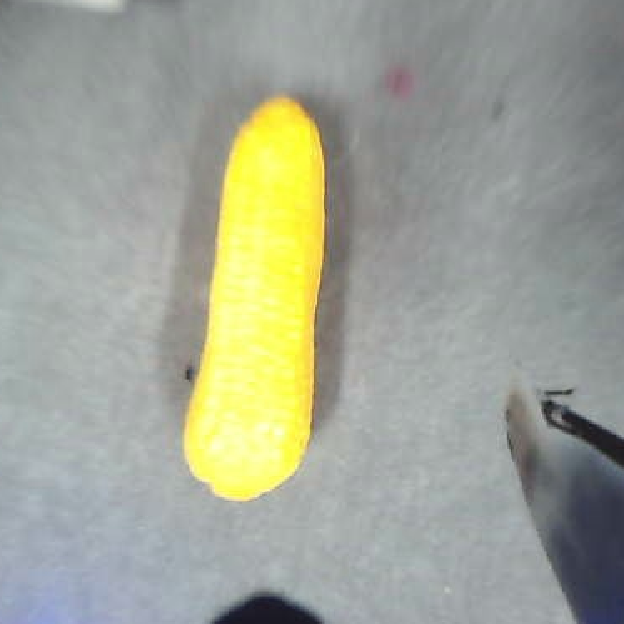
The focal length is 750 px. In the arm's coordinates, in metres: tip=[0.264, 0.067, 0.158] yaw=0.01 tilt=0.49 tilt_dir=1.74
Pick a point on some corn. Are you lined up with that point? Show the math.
Corn: pixel (259, 299)
Spot straight below the gripper: (282, 377)
Gap right in the image ≈ -0.008 m
Gap up in the image ≈ 0.026 m
Image right, in the arm's axes = (cos(yaw), sin(yaw)) = (cos(0.01), sin(0.01)) = (1.000, 0.010)
Image up, in the arm's axes = (-sin(yaw), cos(yaw)) = (-0.010, 1.000)
Move = gap right × image right + gap up × image up = -0.008 × (1.000, 0.010) + 0.026 × (-0.010, 1.000) = (-0.008, 0.026) m
Target = tip + move = (0.264, 0.067) + (-0.008, 0.026) = (0.256, 0.093) m
Distance to move = √((-0.008)² + 0.026²) = 0.027 m
Lined up (within 0.02 m)? 0.027 ≥ 0.02, so no
